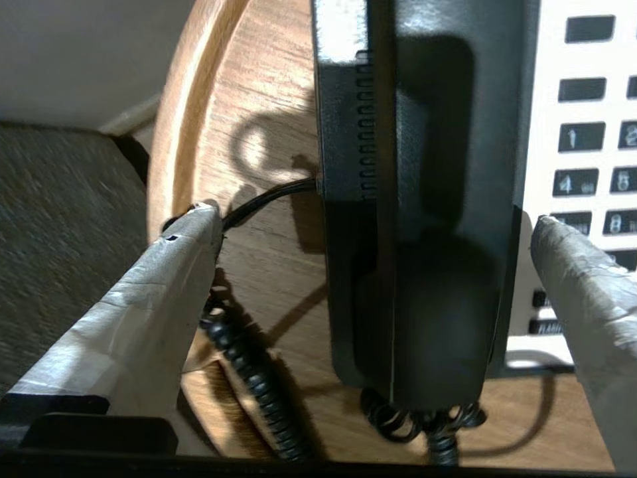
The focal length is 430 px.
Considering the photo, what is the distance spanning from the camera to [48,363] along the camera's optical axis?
7.8cm

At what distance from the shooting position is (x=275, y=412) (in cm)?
20.4

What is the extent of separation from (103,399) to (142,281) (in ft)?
0.11

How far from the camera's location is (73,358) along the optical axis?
79 millimetres

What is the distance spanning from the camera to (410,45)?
0.11m

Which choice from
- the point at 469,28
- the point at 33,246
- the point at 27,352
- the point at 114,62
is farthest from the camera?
the point at 114,62

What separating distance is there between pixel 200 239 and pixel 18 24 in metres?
0.31

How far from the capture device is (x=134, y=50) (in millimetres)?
489

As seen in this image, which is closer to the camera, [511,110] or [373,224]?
[511,110]

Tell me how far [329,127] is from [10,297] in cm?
31.1

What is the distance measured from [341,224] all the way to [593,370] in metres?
0.09

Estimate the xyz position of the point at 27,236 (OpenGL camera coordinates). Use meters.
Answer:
(-0.256, 0.002, -0.388)

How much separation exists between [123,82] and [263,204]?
1.524ft

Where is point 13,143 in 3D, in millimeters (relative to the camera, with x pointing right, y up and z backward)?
(-304, 96, -442)

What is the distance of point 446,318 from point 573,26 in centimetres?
10.0

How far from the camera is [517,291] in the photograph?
16.2 cm

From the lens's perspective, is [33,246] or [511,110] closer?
[511,110]

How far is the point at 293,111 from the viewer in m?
0.18

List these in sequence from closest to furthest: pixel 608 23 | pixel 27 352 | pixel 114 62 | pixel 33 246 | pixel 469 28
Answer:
pixel 469 28, pixel 608 23, pixel 27 352, pixel 33 246, pixel 114 62

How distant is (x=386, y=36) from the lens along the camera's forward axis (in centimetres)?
10.9

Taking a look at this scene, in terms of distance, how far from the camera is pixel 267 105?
18.2 centimetres

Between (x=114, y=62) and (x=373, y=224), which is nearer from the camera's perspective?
(x=373, y=224)

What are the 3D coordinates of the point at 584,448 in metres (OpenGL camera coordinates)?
(0.146, -0.114, -0.225)
